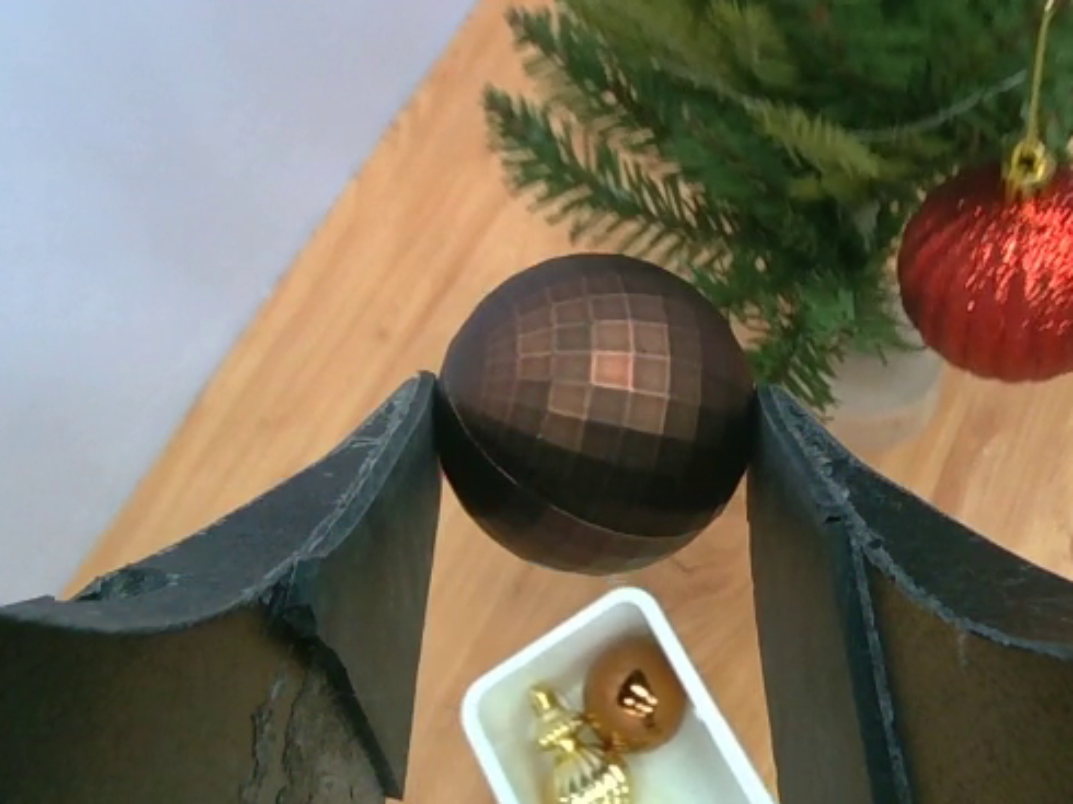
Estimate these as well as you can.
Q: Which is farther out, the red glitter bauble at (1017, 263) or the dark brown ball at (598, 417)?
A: The red glitter bauble is further away.
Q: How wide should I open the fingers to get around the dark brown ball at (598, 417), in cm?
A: Roughly 4.3 cm.
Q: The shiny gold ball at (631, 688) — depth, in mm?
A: I'd estimate 418 mm.
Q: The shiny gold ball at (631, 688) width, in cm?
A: That'd be about 4.1 cm.
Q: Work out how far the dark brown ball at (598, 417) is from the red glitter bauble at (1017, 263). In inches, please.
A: About 5.4 in.
